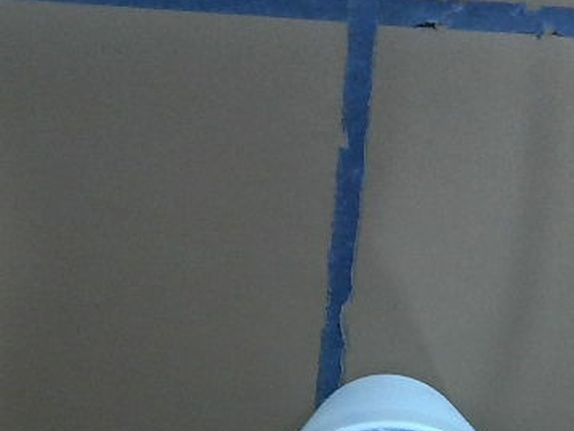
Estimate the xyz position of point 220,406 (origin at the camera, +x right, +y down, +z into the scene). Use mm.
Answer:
(-23, 68, 262)

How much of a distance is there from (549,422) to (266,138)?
138mm

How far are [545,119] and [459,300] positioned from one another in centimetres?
6.7

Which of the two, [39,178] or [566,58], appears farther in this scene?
[39,178]

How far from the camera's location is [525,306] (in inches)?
9.71

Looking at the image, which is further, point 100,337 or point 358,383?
point 100,337

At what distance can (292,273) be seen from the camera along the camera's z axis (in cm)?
25.7

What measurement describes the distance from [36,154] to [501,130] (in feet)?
0.526

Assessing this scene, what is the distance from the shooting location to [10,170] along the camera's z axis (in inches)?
10.55

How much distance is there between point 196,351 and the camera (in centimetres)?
26.3

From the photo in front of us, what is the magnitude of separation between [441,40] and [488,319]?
0.095 m

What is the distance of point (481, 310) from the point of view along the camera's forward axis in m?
0.249

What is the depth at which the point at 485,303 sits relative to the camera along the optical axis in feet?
0.815

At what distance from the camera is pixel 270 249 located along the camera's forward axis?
0.844ft

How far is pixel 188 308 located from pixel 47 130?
0.259ft

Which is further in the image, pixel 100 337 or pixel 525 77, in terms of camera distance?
pixel 100 337

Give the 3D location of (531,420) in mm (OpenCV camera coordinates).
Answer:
(84, 71, 248)

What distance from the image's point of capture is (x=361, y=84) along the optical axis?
250 millimetres

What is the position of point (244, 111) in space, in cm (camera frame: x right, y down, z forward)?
(-1.4, -3.5, 25.6)

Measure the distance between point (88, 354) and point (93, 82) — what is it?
0.096m

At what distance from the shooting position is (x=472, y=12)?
244mm
